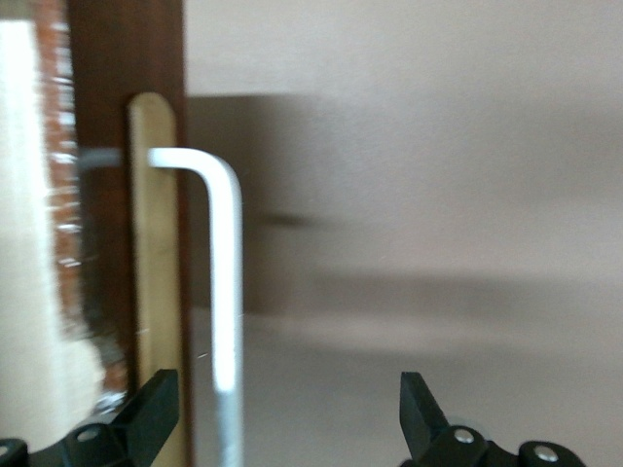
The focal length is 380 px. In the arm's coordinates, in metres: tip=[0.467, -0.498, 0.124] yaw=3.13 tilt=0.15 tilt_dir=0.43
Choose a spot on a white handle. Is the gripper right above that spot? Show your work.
White handle: pixel (212, 169)
Where the gripper would land: (324, 291)
Offset right in the image ~ -0.028 m
Offset up in the image ~ 0.091 m
Image right, in the arm's axes = (cos(yaw), sin(yaw)) = (cos(3.13), sin(3.13)) = (-1.000, 0.012)
Image up, in the arm's axes = (-sin(yaw), cos(yaw)) = (-0.012, -1.000)
Move = offset right * image right + offset up * image up = -0.028 * (-1.000, 0.012) + 0.091 * (-0.012, -1.000) = (0.027, -0.091) m
New position = tip + move = (0.467, -0.498) + (0.027, -0.091) = (0.494, -0.589) m
Distance to move = sqrt(0.027**2 + (-0.091)**2) = 0.095 m
Lined up (within 0.02 m)? 0.095 >= 0.02, so no
